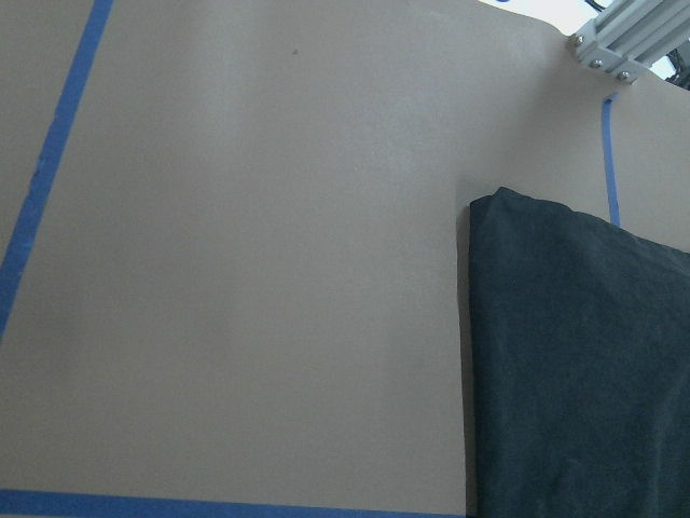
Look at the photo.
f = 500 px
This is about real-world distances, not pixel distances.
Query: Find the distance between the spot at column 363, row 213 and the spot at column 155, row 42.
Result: About 16.6 cm, straight-line.
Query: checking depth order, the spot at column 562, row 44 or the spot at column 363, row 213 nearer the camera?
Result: It's the spot at column 363, row 213.
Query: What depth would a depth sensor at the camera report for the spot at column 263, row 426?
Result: Its depth is about 26.4 cm.
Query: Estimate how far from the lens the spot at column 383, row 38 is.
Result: 37.7 cm from the camera.
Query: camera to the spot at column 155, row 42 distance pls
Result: 30.9 cm from the camera.
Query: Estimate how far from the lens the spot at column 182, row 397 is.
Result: 25.4 cm from the camera.
